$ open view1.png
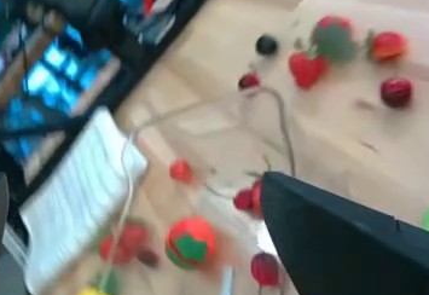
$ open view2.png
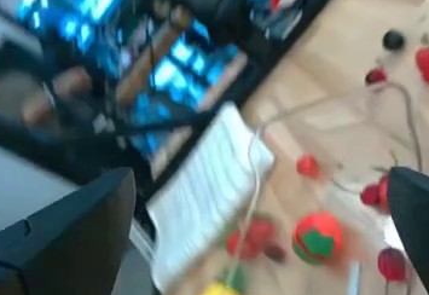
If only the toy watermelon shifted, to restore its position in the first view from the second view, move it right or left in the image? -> left
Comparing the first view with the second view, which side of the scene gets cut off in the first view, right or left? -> left
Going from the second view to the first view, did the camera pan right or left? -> right
